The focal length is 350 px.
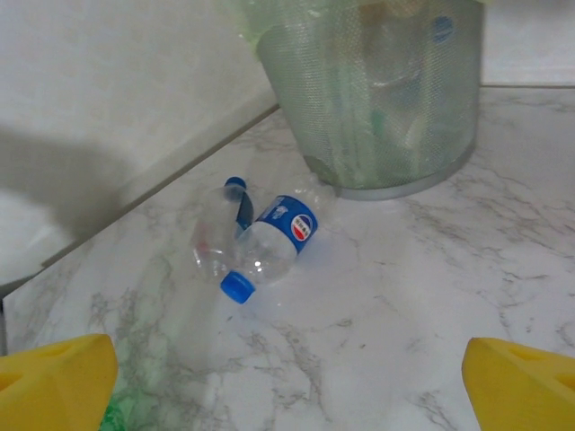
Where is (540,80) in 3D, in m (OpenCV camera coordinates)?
(0.341, -0.186, 0.472)

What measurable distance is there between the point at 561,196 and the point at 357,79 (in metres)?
0.216

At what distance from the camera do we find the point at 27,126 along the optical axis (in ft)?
1.791

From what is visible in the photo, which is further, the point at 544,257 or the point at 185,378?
the point at 185,378

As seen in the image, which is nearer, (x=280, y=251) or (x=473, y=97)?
(x=280, y=251)

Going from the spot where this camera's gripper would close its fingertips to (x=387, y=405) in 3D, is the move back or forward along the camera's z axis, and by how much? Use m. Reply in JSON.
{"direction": "forward", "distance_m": 0.145}

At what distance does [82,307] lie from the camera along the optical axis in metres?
0.444

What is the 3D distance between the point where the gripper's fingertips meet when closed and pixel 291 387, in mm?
201

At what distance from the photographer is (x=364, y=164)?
1.248ft

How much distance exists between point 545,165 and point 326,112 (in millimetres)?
230

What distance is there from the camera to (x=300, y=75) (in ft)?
1.098

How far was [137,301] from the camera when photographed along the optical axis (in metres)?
0.414

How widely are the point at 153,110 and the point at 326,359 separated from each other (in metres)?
0.571

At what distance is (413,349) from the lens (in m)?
0.261

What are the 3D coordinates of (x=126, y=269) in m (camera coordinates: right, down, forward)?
(-0.218, 0.069, 0.476)

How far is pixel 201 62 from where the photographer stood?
2.276 feet

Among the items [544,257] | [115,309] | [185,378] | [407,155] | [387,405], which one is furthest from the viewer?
[115,309]

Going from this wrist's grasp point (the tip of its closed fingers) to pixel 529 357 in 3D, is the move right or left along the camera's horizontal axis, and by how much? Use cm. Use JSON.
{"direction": "right", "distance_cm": 5.3}

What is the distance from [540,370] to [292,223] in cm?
28.4

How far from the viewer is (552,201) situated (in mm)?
320

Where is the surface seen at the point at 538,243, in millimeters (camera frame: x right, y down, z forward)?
(210, 21, 292)

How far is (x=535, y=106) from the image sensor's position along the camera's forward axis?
1.449 feet

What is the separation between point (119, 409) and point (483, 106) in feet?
1.816

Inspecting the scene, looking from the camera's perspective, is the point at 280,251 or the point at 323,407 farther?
the point at 280,251

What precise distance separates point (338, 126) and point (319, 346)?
211 mm

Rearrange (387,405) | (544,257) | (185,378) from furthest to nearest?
(185,378) > (544,257) > (387,405)

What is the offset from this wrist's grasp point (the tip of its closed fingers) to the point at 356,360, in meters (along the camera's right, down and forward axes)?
(0.052, 0.073, 0.177)
